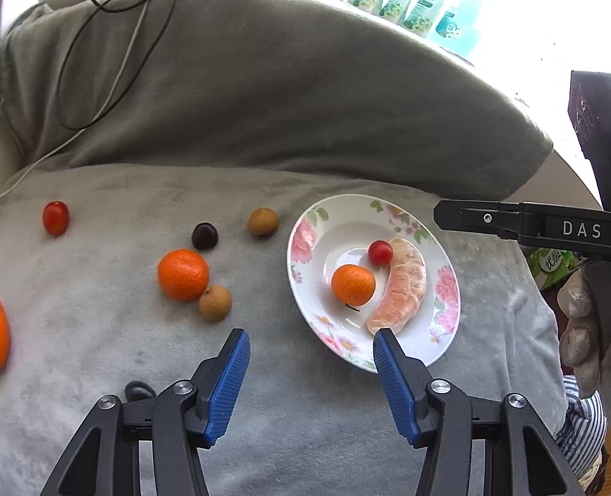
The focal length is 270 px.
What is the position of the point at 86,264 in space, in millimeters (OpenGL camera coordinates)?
(-195, -12, -183)

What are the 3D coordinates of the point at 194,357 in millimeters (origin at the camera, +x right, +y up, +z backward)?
(-82, -80, -178)

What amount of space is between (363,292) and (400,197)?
7.38 inches

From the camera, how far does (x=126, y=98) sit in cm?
21.5

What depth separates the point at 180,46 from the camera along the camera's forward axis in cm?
18.4

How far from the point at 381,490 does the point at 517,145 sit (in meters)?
0.473

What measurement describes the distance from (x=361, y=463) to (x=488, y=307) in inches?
9.87

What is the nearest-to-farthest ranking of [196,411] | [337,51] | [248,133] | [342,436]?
[196,411] → [342,436] → [337,51] → [248,133]

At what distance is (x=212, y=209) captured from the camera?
0.251m

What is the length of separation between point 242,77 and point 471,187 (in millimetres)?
377

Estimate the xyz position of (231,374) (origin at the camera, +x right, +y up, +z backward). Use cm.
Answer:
(-2.7, -4.5, -8.7)

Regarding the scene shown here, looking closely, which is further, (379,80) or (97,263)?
(379,80)

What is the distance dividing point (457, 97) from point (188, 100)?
0.303m

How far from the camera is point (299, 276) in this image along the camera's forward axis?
0.685 ft

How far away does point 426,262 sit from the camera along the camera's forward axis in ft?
0.884

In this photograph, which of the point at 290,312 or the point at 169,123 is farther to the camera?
the point at 169,123

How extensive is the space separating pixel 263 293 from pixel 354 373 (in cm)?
10.2

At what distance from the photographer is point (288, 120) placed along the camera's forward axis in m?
0.282

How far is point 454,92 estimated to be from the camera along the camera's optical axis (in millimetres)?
248

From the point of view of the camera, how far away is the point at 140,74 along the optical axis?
19.8cm

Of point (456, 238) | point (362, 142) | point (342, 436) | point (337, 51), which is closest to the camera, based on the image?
point (342, 436)

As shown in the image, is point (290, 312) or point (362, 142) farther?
point (362, 142)

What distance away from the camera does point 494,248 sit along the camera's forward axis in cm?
36.1
